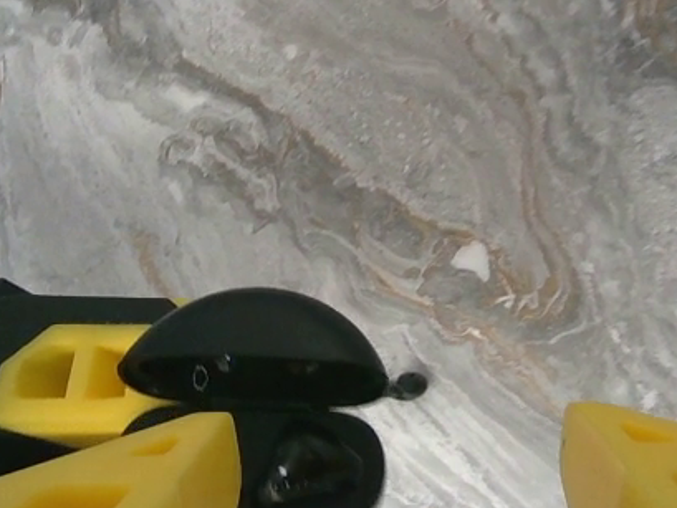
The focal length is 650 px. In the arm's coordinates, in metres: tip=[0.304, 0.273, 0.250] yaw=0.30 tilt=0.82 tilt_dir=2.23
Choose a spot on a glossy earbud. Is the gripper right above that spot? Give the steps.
Glossy earbud: pixel (293, 465)
Spot straight below the gripper: (576, 411)
Gap right in the picture ≈ -0.025 m
Gap up in the picture ≈ -0.005 m
Picture right, in the arm's axes = (cos(yaw), sin(yaw)) = (cos(0.30), sin(0.30)) = (0.955, 0.296)
Picture up, in the arm's axes = (-sin(yaw), cos(yaw)) = (-0.296, 0.955)
Move = gap right * picture right + gap up * picture up = -0.025 * (0.955, 0.296) + (-0.005) * (-0.296, 0.955) = (-0.022, -0.012) m
Goal = tip + move = (0.304, 0.273) + (-0.022, -0.012) = (0.282, 0.261) m
Length of the move = sqrt((-0.022)^2 + (-0.012)^2) = 0.025 m
Lined up (within 0.02 m)? 0.025 >= 0.02, so no
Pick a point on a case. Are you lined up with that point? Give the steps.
Case: pixel (331, 449)
Spot straight below the gripper: (576, 411)
Gap right in the picture ≈ -0.020 m
Gap up in the picture ≈ -0.002 m
Picture right, in the arm's axes = (cos(yaw), sin(yaw)) = (cos(0.30), sin(0.30)) = (0.955, 0.296)
Picture up, in the arm's axes = (-sin(yaw), cos(yaw)) = (-0.296, 0.955)
Move = gap right * picture right + gap up * picture up = -0.020 * (0.955, 0.296) + (-0.002) * (-0.296, 0.955) = (-0.019, -0.008) m
Goal = tip + move = (0.304, 0.273) + (-0.019, -0.008) = (0.285, 0.265) m
Length of the move = sqrt((-0.019)^2 + (-0.008)^2) = 0.021 m
Lined up (within 0.02 m)? 0.021 >= 0.02, so no
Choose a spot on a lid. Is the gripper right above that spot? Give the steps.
Lid: pixel (257, 349)
Spot straight below the gripper: (576, 411)
Gap right in the picture ≈ -0.026 m
Gap up in the picture ≈ 0.014 m
Picture right, in the arm's axes = (cos(yaw), sin(yaw)) = (cos(0.30), sin(0.30)) = (0.955, 0.296)
Picture up, in the arm's axes = (-sin(yaw), cos(yaw)) = (-0.296, 0.955)
Move = gap right * picture right + gap up * picture up = -0.026 * (0.955, 0.296) + 0.014 * (-0.296, 0.955) = (-0.029, 0.006) m
Goal = tip + move = (0.304, 0.273) + (-0.029, 0.006) = (0.275, 0.279) m
Length of the move = sqrt((-0.029)^2 + 0.006^2) = 0.030 m
Lined up (within 0.02 m)? 0.030 >= 0.02, so no
